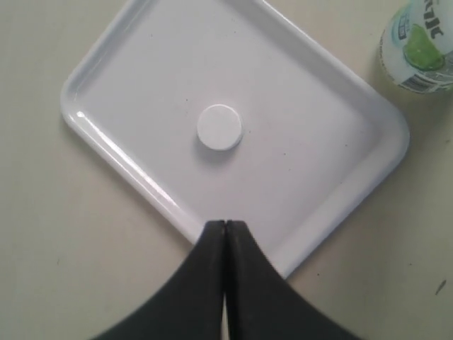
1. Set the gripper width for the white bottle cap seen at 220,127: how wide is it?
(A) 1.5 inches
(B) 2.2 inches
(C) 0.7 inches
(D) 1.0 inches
(A)
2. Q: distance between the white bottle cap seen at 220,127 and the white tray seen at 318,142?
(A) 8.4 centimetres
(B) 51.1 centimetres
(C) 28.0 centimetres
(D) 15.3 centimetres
(A)
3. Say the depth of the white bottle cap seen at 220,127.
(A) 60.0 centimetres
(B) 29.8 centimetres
(B)
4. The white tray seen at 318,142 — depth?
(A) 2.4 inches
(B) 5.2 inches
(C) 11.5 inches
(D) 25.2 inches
(C)
